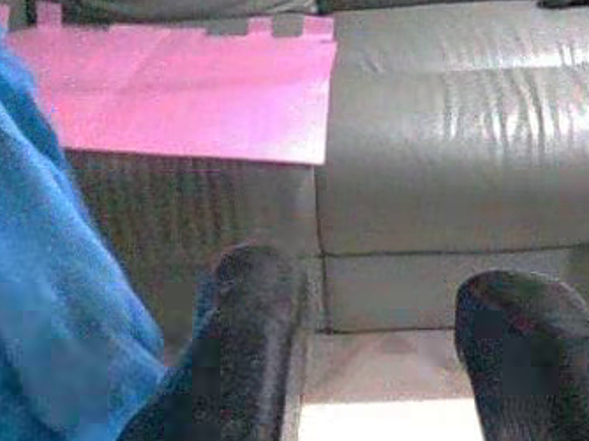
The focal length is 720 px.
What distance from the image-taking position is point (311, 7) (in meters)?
1.272

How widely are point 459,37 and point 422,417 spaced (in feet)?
1.843

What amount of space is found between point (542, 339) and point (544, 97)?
85.6 centimetres

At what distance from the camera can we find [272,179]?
89.3 cm

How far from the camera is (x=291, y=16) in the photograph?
118.1 centimetres

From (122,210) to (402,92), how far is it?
392 millimetres

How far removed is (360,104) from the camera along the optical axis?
0.931 m

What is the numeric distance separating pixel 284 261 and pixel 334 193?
0.825 m

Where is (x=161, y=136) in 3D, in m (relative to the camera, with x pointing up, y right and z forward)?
(0.102, -0.162, 0.895)

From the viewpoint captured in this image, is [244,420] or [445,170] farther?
[445,170]

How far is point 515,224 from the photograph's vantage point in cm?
90.5

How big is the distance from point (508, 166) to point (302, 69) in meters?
0.323

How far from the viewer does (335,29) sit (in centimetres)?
112.3

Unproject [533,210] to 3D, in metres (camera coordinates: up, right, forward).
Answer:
(0.012, 0.301, 0.884)

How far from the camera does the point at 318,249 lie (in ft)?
3.226

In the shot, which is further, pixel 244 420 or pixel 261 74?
pixel 261 74

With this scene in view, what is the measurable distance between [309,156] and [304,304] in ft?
2.603

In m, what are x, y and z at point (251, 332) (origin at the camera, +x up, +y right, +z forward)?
(-0.012, -0.004, 0.074)

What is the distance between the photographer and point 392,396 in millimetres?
1052

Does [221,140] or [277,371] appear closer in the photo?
[277,371]

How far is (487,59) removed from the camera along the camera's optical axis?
1.011 metres
